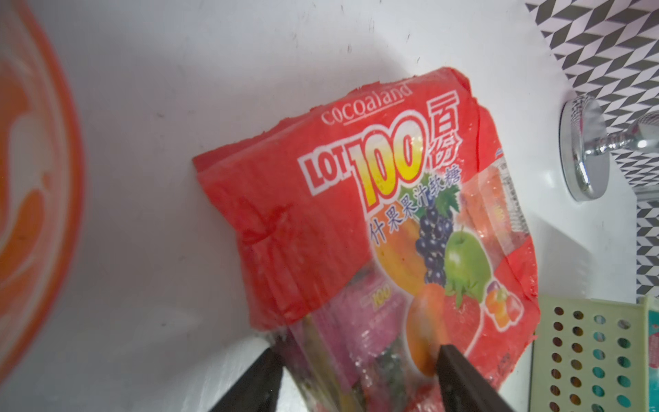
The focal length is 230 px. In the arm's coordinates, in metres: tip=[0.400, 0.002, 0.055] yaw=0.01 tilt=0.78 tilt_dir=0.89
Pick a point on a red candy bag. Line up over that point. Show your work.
Red candy bag: pixel (367, 201)
Where the gripper would land: (348, 350)
Error right in the picture ≈ 0.000 m
Error up in the picture ≈ 0.056 m
Picture right, in the arm's axes = (cos(yaw), sin(yaw)) = (cos(0.01), sin(0.01)) = (1.000, 0.010)
Picture up, in the arm's axes = (-sin(yaw), cos(yaw)) = (-0.010, 1.000)
Move = error right × picture right + error up × picture up = 0.000 × (1.000, 0.010) + 0.056 × (-0.010, 1.000) = (-0.001, 0.056) m
Target = tip + move = (0.400, 0.002) + (-0.001, 0.056) = (0.399, 0.058) m
Length of the move = √((-0.001)² + 0.056²) = 0.056 m
Already lined up (within 0.02 m)? 0.056 ≥ 0.02, so no
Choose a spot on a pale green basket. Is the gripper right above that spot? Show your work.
Pale green basket: pixel (589, 375)
Where the gripper would land: (348, 350)
Error right in the picture ≈ 0.260 m
Error up in the picture ≈ -0.074 m
Picture right, in the arm's axes = (cos(yaw), sin(yaw)) = (cos(0.01), sin(0.01)) = (1.000, 0.010)
Picture up, in the arm's axes = (-sin(yaw), cos(yaw)) = (-0.010, 1.000)
Move = error right × picture right + error up × picture up = 0.260 × (1.000, 0.010) + (-0.074) × (-0.010, 1.000) = (0.261, -0.071) m
Target = tip + move = (0.400, 0.002) + (0.261, -0.071) = (0.661, -0.069) m
Length of the move = √(0.261² + (-0.071)²) = 0.270 m
Lined up (within 0.02 m)? 0.270 ≥ 0.02, so no
